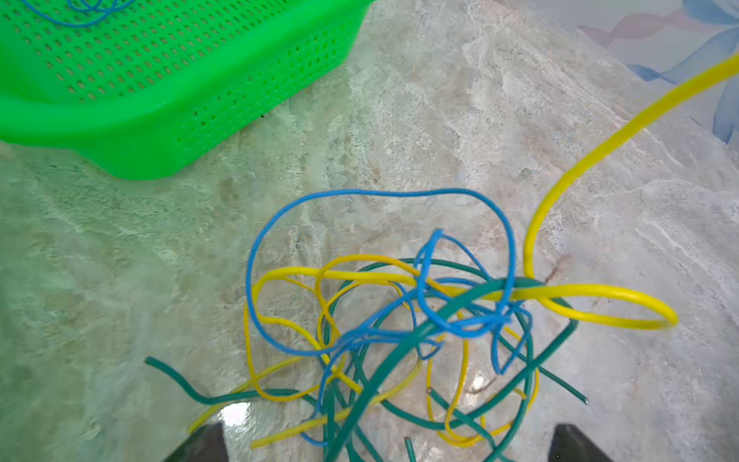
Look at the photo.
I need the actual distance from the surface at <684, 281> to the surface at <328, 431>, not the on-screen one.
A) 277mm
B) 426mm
A)

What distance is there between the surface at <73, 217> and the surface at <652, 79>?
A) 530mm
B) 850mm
A)

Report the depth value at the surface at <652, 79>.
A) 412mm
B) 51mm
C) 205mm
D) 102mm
A)

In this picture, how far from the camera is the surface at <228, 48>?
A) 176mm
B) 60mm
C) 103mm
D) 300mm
A)

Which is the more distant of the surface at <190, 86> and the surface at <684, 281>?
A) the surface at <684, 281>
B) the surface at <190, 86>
A)

